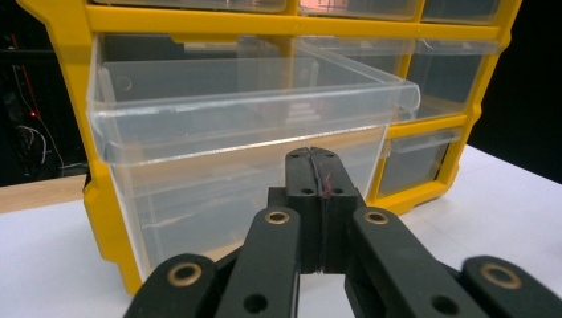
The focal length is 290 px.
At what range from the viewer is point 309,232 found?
3.31 inches

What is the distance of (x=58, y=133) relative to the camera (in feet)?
5.296

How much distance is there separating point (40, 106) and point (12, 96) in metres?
0.138

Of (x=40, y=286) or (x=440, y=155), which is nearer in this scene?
(x=40, y=286)

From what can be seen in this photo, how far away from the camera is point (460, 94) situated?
320 millimetres

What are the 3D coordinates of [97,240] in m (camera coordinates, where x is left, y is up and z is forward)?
(0.124, -0.055, 0.192)

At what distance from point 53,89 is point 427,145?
186.2 cm

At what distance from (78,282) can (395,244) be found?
288mm

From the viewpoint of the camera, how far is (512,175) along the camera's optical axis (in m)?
0.467

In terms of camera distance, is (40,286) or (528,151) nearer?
(40,286)

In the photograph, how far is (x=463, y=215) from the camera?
36.7cm

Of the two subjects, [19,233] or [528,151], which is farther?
[528,151]

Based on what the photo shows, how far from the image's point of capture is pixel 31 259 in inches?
10.52

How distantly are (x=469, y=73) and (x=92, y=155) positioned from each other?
358 mm

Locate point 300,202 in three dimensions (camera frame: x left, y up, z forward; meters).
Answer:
(-0.005, -0.012, 0.083)

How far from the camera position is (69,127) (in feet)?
5.320

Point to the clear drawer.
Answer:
(245, 133)

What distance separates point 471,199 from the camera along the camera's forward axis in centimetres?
39.9
